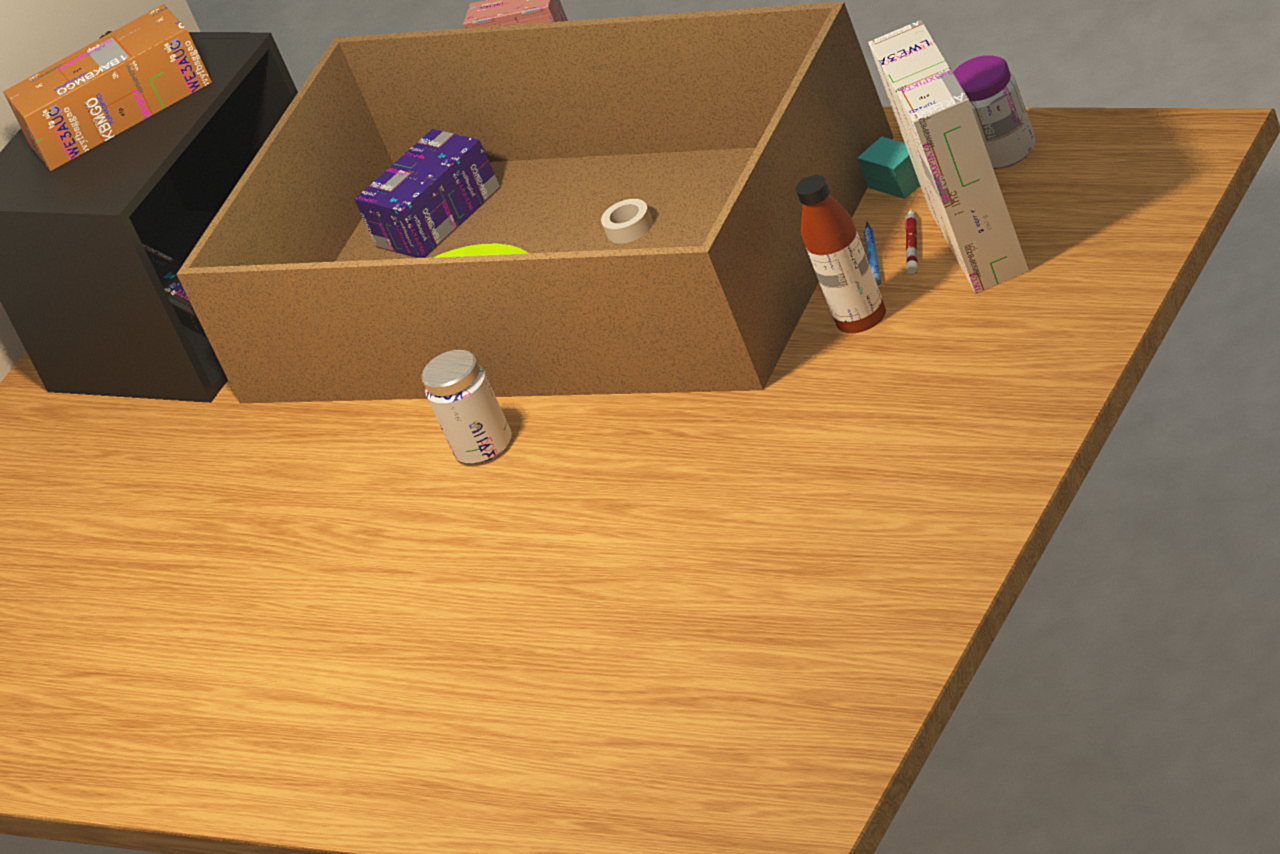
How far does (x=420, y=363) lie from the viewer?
14.748 ft

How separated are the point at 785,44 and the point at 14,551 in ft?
3.050

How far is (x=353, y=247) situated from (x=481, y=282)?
43.2cm

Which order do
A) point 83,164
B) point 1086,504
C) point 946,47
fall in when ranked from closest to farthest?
1. point 83,164
2. point 1086,504
3. point 946,47

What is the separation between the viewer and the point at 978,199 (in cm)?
429.8

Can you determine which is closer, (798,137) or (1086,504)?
(798,137)

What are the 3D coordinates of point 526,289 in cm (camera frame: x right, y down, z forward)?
(-11.0, -13.3, 437.1)

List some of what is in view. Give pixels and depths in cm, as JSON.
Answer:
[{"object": "box", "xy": [107, 87], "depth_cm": 461.3}]

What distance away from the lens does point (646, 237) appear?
4617 mm

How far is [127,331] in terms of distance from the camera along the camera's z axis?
15.209 feet

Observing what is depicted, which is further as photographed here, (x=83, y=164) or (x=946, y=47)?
(x=946, y=47)

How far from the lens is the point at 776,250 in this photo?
172.35 inches

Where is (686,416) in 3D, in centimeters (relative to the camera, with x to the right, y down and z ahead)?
(4.5, -1.0, 435.6)

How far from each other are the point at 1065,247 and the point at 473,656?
0.709 m

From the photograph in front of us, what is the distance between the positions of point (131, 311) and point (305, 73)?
1832mm

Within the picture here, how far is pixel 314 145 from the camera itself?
15.580 ft

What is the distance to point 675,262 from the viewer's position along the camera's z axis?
4.275 m

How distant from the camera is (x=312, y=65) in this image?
252.45 inches
